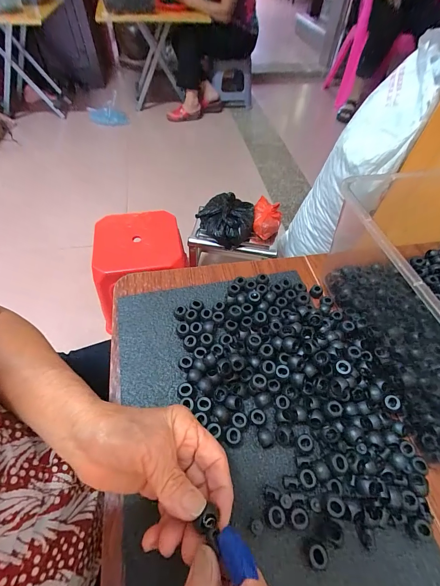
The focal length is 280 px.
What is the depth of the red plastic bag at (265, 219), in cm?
94.1
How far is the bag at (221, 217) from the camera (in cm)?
91.2
